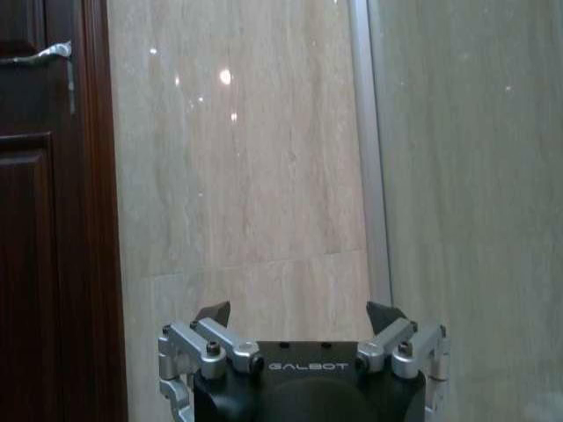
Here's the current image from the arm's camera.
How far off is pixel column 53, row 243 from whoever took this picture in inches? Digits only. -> 25.8
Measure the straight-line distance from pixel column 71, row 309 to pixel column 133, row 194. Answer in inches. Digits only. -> 10.9
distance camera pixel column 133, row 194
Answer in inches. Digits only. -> 22.6
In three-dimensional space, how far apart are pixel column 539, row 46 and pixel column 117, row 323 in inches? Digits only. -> 39.0
